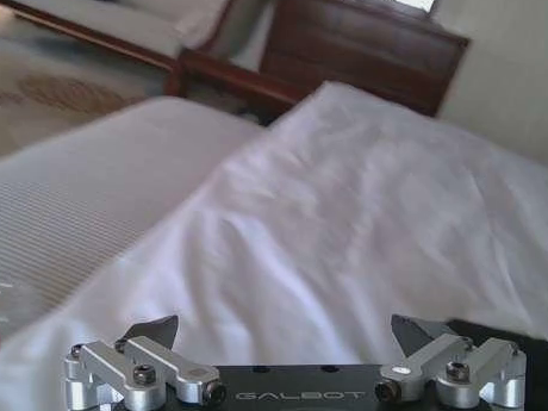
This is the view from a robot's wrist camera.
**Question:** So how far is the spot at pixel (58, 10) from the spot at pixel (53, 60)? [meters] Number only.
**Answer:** 0.30

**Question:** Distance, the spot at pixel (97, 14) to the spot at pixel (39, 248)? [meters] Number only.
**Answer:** 2.52

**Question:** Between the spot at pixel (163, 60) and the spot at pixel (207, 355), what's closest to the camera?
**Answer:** spot at pixel (207, 355)

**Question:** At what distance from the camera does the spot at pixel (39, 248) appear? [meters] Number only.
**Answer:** 0.66

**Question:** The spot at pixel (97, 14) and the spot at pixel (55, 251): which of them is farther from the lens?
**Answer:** spot at pixel (97, 14)

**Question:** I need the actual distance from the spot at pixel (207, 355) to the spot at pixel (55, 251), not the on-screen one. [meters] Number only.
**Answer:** 0.42

